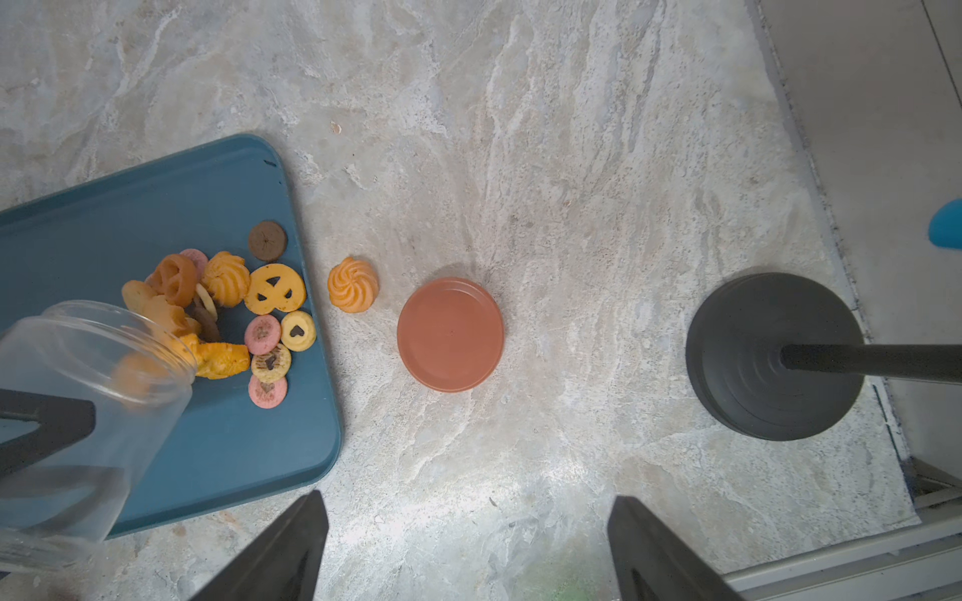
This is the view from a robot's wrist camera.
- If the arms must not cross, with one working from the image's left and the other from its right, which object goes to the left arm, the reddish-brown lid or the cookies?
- The cookies.
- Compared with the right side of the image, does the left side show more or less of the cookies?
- More.
